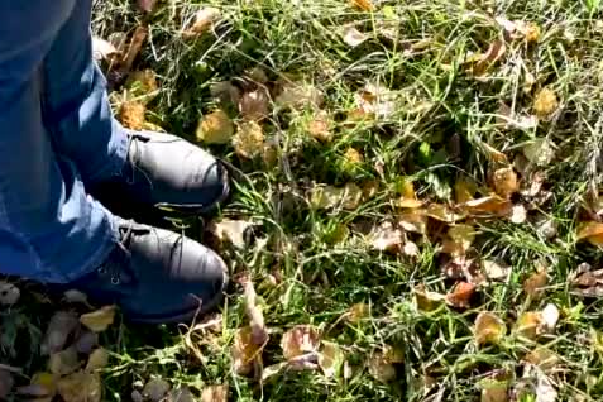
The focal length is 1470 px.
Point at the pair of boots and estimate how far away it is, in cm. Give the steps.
Location: (152, 250)
Edges: (152, 321), (170, 137)
Span in the image = sqrt((170 - 152)^2 + (321 - 137)^2) = 185 px
Actual span: about 22.3 cm
Distance from the camera = focal length * actual span / span in the image = 1470 * 22.3 / 185 = 177.2 cm
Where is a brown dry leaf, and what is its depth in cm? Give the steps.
Location: (254, 312)
Edges: (244, 276), (262, 344)
Span in the image = sqrt((262 - 244)^2 + (344 - 276)^2) = 70 px
Actual span: about 8.5 cm
Distance from the camera = focal length * actual span / span in the image = 1470 * 8.5 / 70 = 178.5 cm
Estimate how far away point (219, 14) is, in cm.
197.0
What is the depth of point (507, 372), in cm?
174.4
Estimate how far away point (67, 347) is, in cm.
179.6
